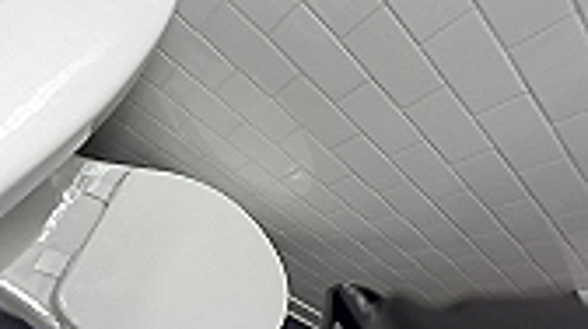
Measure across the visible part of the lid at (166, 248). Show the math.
Real size ≈ 37.6 cm
Edge pixels: (85, 248), (271, 248)
Apparent size = 271 − 85 = 186 px
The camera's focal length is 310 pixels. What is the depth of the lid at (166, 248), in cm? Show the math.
Depth = focal length × real size / apparent size = 310 × 37.6 / 186 = 62.7 cm
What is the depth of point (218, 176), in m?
0.734
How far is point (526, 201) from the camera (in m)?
0.579
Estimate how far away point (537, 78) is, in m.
0.420
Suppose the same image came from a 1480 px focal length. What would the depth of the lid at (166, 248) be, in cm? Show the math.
Depth = focal length × real size / apparent size = 1480 × 37.6 / 186 = 299.2 cm
